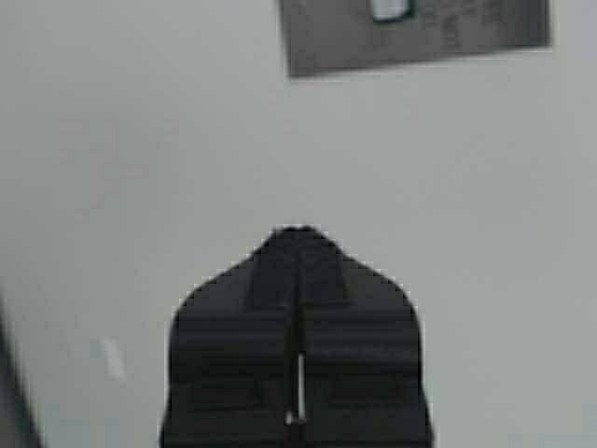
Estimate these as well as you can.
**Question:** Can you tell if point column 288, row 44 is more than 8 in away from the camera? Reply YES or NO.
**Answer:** YES

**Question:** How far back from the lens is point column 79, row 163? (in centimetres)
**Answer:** Looks like 59.9 cm.

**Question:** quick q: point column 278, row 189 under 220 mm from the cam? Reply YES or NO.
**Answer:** NO

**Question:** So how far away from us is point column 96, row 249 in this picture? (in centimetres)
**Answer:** Around 64.1 cm.

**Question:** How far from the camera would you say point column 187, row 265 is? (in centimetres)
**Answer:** Looks like 56.1 cm.

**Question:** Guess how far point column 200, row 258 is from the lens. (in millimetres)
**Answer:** Close to 544 mm.

